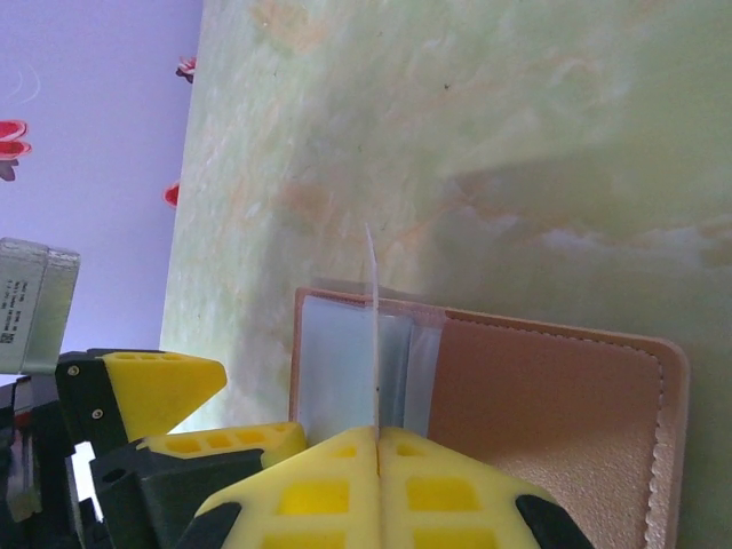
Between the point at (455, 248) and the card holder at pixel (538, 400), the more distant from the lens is the point at (455, 248).
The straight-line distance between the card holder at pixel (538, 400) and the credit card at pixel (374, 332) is 6.1 centimeters.
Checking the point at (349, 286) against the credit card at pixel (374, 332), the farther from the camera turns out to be the point at (349, 286).
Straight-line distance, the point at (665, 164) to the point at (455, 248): 6.0 centimeters.
